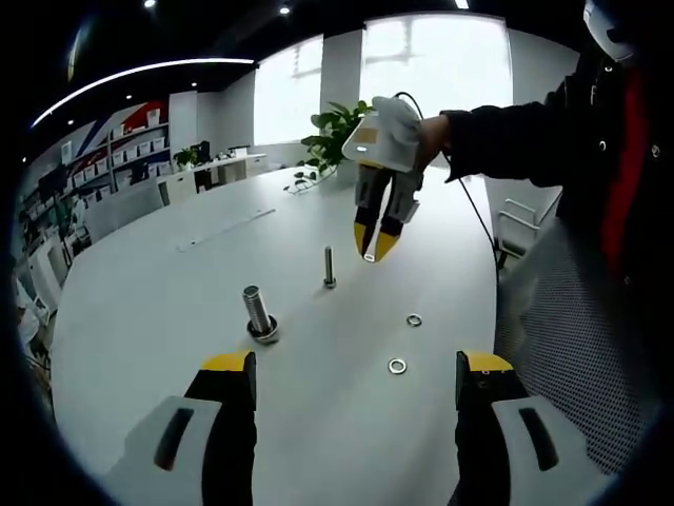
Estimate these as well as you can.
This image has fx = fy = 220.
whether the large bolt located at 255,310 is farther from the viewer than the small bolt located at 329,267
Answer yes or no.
No.
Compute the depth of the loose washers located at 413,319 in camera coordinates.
The loose washers located at 413,319 sits about 26.2 centimeters away.
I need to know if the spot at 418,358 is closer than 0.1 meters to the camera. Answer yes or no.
No.
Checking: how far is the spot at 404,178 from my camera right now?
The spot at 404,178 sits about 24.1 centimeters away.
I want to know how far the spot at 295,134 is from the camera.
Roughly 311.7 centimeters from the viewpoint.
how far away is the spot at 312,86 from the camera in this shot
The depth is 259.6 centimeters.
